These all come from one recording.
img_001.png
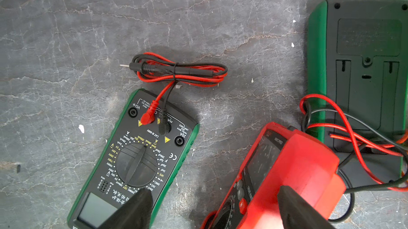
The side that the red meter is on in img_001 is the right.
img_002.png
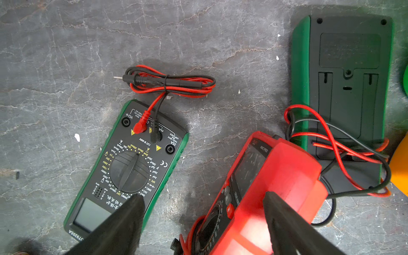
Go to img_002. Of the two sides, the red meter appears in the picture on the right.
